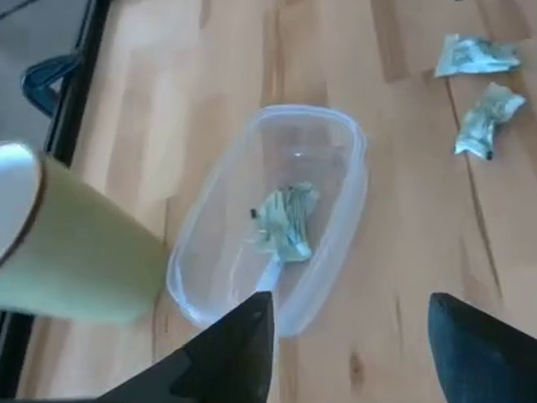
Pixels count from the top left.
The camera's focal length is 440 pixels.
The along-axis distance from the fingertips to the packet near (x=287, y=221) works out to 6.6 inches.
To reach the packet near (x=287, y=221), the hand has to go left.
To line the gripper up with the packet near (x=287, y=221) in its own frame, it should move 1.1 inches left and 1.2 inches down.
